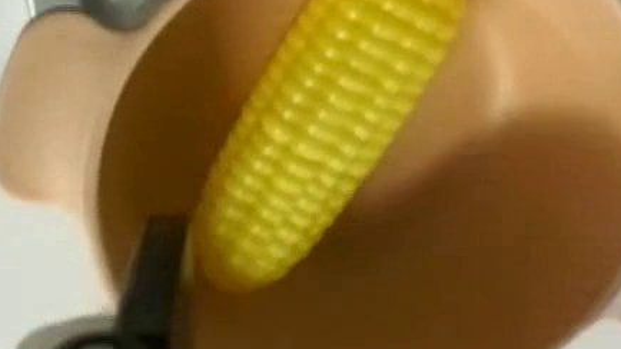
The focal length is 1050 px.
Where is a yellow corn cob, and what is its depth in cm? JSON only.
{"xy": [332, 107], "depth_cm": 21.5}
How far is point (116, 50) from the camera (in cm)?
18.6
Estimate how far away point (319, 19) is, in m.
0.215
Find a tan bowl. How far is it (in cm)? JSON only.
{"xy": [524, 200], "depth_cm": 24.5}
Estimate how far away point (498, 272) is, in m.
0.243
